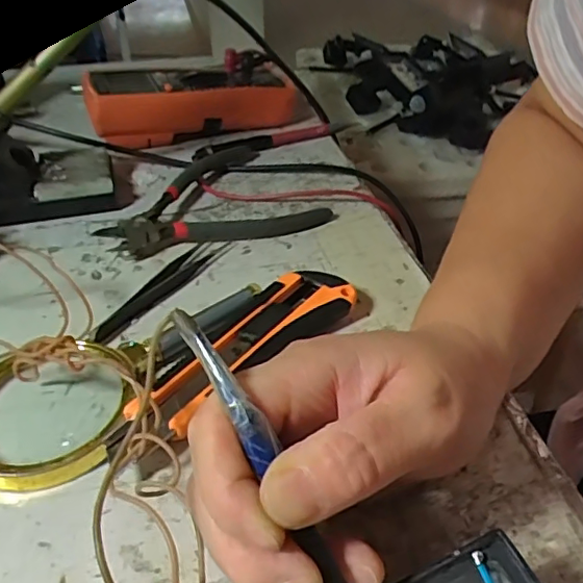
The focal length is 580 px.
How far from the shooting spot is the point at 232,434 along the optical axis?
16.3 centimetres

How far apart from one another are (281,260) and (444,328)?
158 mm

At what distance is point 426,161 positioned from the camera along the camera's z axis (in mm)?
732

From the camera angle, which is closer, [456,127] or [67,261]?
[67,261]

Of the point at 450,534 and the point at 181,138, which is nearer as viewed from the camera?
the point at 450,534

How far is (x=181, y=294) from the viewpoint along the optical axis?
338 millimetres

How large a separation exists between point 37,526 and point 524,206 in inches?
10.29

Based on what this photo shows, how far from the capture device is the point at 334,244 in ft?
1.25

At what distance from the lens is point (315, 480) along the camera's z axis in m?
0.16

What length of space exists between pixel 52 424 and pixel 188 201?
8.09 inches

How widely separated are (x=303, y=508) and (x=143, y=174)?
14.35 inches

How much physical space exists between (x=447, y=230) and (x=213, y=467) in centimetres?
66.8

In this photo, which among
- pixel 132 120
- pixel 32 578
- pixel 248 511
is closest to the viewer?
pixel 248 511

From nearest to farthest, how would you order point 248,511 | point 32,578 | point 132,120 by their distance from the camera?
point 248,511, point 32,578, point 132,120

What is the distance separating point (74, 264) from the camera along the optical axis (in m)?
0.36

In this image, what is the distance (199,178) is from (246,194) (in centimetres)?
4.1

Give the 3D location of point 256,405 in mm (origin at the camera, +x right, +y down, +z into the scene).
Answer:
(-10, 33, 167)

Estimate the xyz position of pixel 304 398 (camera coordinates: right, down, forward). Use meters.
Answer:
(0.004, 0.033, 0.176)

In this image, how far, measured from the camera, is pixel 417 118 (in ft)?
2.62

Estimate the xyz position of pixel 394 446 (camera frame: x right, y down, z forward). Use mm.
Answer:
(29, 44, 162)

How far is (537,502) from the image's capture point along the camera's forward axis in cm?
22.6

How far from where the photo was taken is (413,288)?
33.9 cm

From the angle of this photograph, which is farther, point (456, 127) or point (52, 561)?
point (456, 127)
